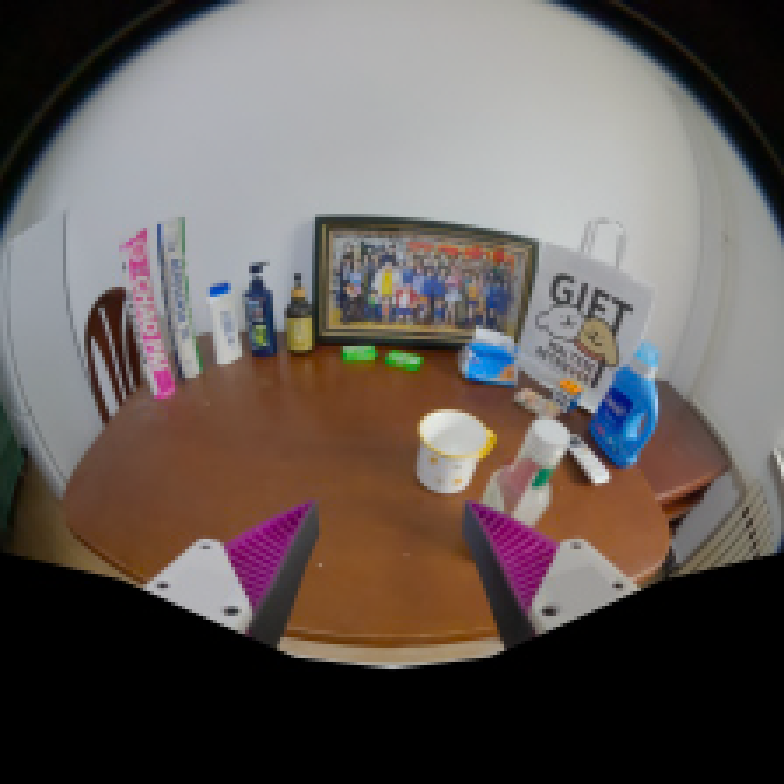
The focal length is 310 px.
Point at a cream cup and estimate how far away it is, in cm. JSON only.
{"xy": [442, 467], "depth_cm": 39.3}
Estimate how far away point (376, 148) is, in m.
0.610
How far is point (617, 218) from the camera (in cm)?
69.6
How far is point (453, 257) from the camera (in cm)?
73.6
